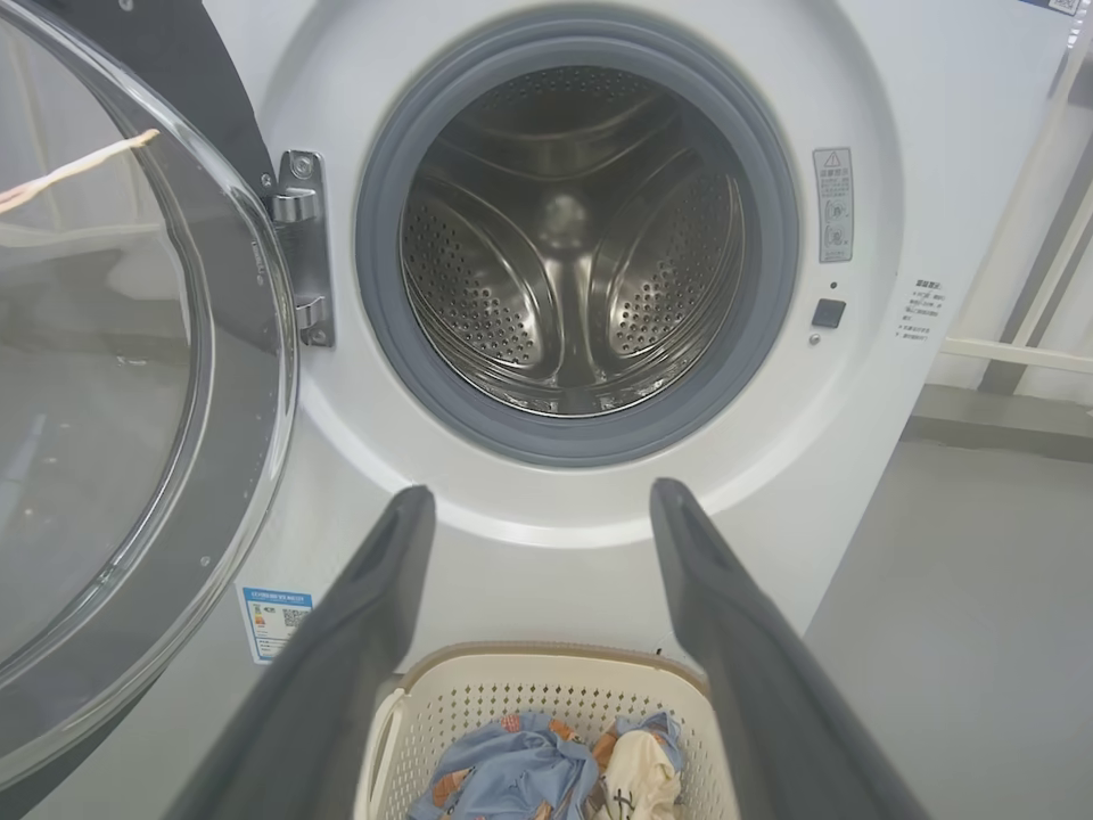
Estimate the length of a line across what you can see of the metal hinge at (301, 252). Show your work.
True span ≈ 13.8 cm
Endpoints: (292, 150), (310, 344)
Apparent span = √((310 - 292)² + (344 - 150)²) = 195 px
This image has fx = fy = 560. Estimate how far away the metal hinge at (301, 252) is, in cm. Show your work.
Depth = focal length × true span / apparent span = 560 × 13.8 / 195 = 39.6 cm
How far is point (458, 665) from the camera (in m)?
0.513
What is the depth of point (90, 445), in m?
0.270
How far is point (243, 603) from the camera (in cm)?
55.1
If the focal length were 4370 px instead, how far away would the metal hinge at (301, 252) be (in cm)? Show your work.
Depth = focal length × true span / apparent span = 4370 × 13.8 / 195 = 309.3 cm
